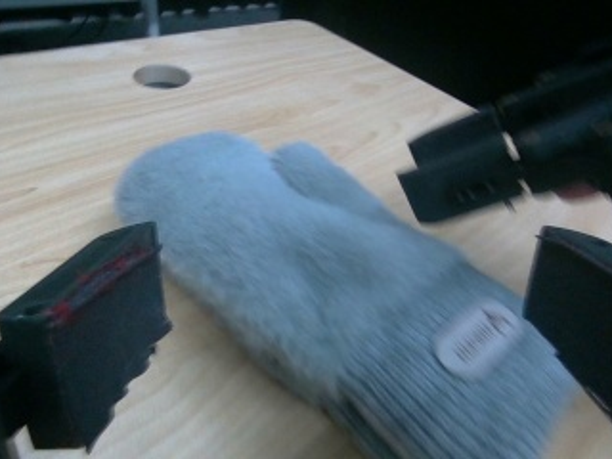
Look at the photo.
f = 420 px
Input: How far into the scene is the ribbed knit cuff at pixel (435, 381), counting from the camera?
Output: 13.1 cm
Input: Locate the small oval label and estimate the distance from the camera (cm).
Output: (477, 337), 14.1 cm
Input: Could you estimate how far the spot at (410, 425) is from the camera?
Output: 12.7 cm
